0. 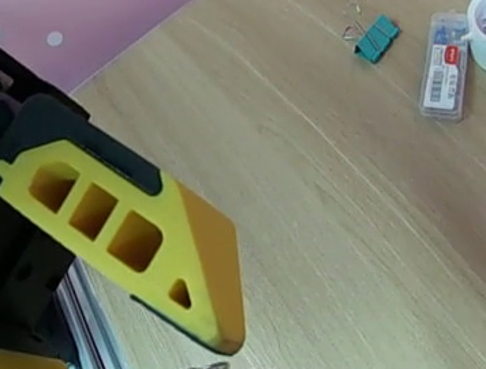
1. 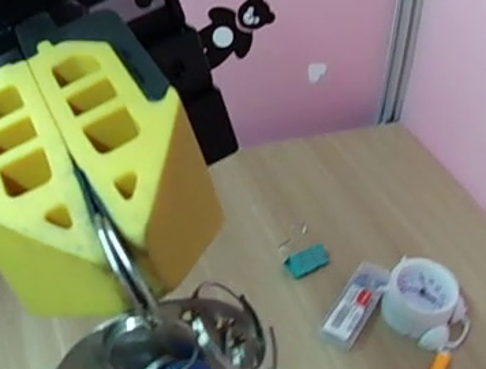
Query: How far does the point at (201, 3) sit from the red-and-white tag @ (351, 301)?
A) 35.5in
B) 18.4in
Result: B
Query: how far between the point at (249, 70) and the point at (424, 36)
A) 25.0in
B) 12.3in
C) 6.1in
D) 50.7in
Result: B
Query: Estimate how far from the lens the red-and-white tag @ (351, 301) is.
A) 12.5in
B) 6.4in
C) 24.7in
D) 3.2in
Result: C
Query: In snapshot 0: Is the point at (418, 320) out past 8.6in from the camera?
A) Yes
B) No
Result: A
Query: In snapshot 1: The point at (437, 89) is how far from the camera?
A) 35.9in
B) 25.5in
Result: A
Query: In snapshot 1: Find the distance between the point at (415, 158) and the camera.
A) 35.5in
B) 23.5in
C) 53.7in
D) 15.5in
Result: A
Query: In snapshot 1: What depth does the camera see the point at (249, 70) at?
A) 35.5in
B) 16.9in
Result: A
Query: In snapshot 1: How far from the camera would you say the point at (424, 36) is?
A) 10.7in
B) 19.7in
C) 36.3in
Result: C
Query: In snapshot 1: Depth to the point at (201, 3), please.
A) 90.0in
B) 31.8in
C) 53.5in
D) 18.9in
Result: B
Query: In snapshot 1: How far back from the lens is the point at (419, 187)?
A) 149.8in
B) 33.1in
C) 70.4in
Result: B
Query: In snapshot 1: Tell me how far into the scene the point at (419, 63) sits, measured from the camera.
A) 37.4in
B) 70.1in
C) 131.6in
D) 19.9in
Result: A
